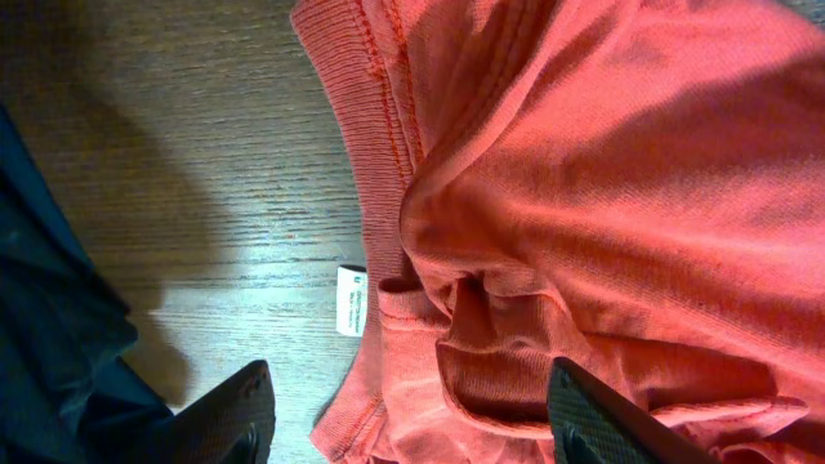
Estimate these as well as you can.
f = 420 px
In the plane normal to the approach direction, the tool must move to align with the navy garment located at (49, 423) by 0.119 m left and 0.044 m down.
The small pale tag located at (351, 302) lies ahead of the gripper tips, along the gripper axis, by 0.060 m.
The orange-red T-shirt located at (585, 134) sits 0.075 m from the gripper's fingertips.
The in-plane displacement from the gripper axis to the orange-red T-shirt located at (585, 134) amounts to 0.045 m right and 0.048 m up.
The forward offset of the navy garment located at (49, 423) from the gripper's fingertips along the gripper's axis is 0.024 m.
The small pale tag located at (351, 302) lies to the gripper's left.
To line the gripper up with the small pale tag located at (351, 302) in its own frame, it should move 0.023 m left and 0.021 m down.
